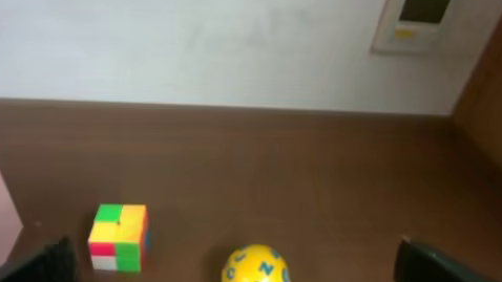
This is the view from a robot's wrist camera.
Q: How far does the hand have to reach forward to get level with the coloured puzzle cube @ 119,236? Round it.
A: 19 cm.
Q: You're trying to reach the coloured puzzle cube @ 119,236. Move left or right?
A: Left.
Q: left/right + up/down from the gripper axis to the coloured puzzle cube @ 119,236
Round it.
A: 12 cm to the left; 17 cm down.
